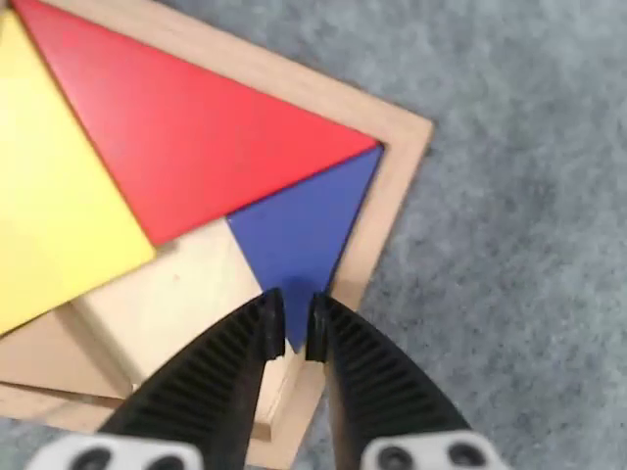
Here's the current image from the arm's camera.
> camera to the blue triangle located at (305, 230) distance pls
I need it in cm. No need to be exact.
13
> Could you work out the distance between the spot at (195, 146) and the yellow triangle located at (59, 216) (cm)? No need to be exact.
4
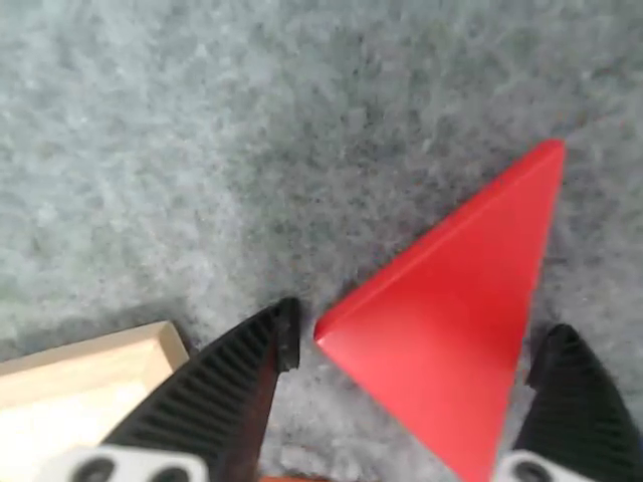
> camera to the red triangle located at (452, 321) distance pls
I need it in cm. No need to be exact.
10
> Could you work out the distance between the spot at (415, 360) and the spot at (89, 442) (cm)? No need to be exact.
10
